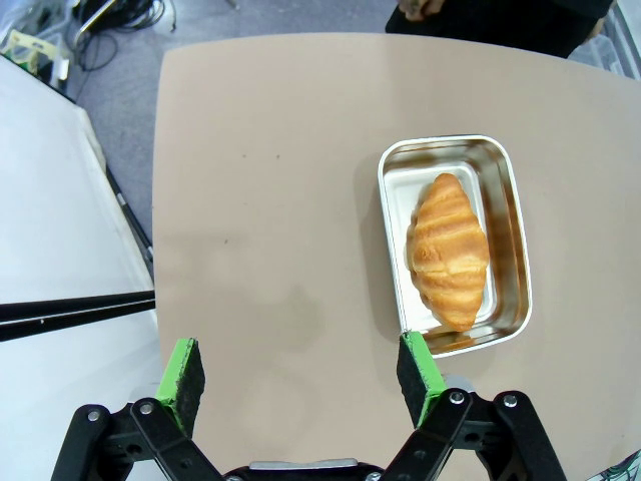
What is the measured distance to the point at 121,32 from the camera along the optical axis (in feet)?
4.125

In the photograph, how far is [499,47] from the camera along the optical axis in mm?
351

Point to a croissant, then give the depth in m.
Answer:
(448,251), 0.293 m

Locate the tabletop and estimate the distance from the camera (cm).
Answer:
(270,200), 34.5 cm

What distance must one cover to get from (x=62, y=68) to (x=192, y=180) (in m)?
1.412

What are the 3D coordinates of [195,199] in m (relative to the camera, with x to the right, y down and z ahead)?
(-0.116, -0.048, 0.345)

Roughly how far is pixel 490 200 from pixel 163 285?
1.091 feet

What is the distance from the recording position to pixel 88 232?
0.958m

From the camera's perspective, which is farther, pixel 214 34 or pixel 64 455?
pixel 214 34

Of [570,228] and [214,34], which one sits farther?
[214,34]

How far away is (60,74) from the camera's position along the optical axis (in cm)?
113.8

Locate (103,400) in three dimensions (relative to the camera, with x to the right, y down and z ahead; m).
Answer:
(-0.450, 0.327, 0.647)

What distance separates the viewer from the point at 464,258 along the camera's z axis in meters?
0.287

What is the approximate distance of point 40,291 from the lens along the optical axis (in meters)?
0.646

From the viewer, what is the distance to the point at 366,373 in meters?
0.341

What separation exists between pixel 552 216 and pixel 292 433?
14.38 inches

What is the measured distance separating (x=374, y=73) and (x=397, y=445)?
15.47 inches

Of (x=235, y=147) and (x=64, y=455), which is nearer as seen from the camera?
(x=64, y=455)

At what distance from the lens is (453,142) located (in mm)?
300
